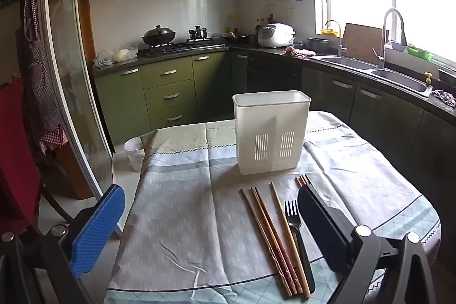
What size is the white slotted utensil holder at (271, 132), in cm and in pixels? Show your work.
Real size ≈ 16.9 cm
Edges: (271, 91), (277, 171)
Apparent size = √((277 - 271)² + (171 - 91)²) = 80 px
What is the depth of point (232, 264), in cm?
25.7
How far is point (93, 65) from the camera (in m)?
1.585
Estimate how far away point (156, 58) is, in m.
1.658
